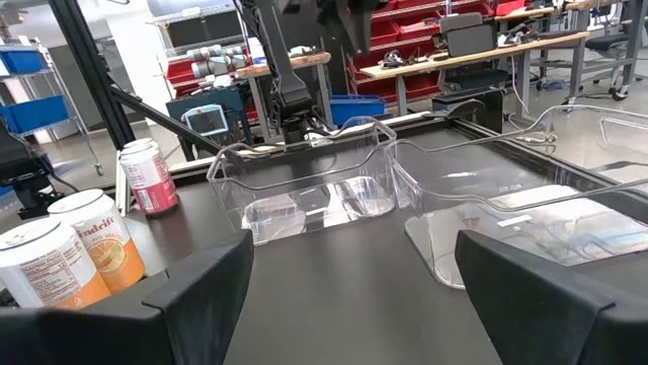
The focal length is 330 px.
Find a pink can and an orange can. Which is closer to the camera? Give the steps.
Pink can: pixel (143, 160), depth ~ 57.7 cm
Orange can: pixel (86, 209), depth ~ 35.8 cm
Depths: 35.8 < 57.7
Answer: orange can
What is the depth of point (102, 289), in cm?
35.1
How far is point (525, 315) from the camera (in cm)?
7.5
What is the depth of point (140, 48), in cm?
386.4
